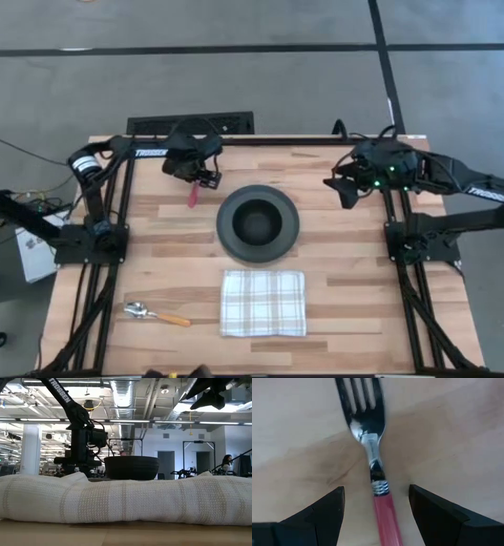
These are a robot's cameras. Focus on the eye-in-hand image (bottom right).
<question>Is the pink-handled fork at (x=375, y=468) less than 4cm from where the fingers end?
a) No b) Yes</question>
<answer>b</answer>
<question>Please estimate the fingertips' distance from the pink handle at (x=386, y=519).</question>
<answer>2.0cm</answer>
